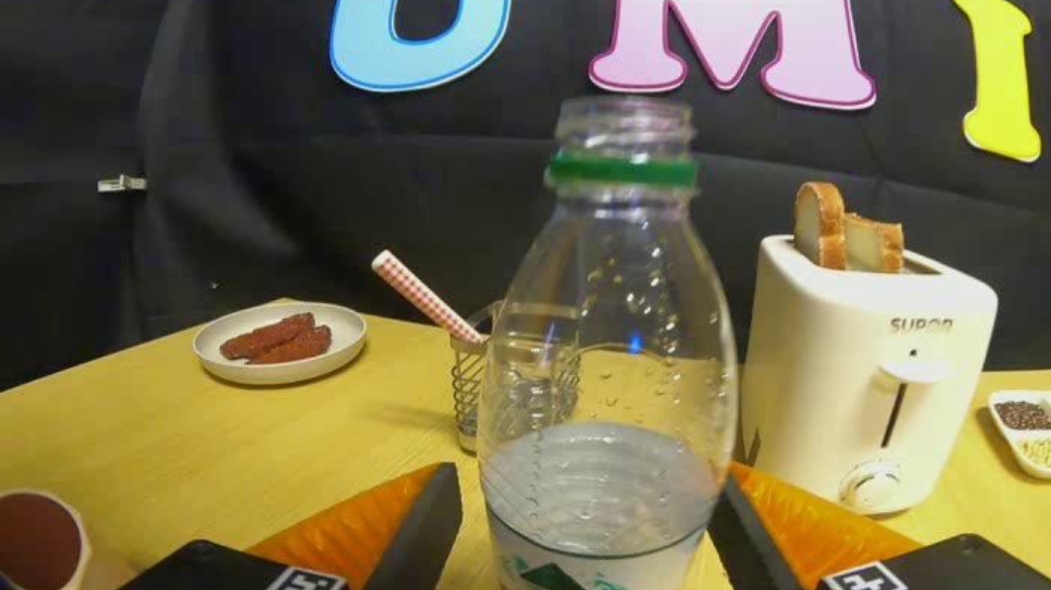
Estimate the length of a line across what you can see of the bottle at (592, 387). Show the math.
Real size ≈ 5.5 cm
Edges: (483, 387), (736, 387)
Size in the image = 736 − 483 = 253 px
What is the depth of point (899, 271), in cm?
26.0
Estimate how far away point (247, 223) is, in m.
0.74
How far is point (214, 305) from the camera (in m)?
0.80
